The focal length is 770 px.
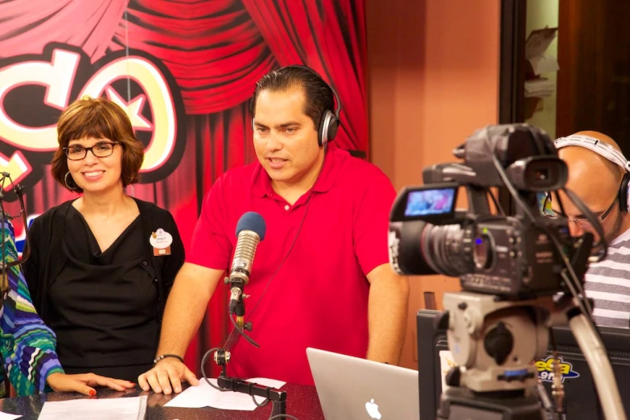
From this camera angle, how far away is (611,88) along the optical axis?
3801 mm

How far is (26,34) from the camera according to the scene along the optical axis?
3.30 meters

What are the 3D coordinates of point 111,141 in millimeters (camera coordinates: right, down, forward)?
(-752, -254, 2830)

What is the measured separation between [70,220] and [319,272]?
97cm

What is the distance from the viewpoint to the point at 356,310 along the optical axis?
2559 mm

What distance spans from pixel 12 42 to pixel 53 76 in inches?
8.5

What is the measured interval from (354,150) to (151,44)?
1099 millimetres

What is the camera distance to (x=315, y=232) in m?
2.54

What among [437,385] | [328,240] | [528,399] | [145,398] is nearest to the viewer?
[528,399]

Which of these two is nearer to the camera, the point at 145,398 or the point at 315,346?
the point at 145,398

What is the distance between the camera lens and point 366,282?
8.43ft

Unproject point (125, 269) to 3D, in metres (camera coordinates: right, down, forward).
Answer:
(-0.68, 0.21, 2.74)

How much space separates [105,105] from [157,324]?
844mm

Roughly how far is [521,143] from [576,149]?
1135mm

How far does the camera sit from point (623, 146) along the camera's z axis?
3758 millimetres

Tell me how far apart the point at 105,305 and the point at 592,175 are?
65.5 inches

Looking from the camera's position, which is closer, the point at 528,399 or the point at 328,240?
the point at 528,399

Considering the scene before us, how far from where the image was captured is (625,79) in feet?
12.3

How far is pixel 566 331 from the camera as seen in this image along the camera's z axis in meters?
1.29

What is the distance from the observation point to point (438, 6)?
161 inches

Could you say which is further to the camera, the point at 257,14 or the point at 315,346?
the point at 257,14

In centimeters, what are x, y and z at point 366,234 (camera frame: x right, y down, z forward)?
(17, 8, 249)

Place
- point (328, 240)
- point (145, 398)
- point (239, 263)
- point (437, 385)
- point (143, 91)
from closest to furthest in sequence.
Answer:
point (437, 385)
point (239, 263)
point (145, 398)
point (328, 240)
point (143, 91)
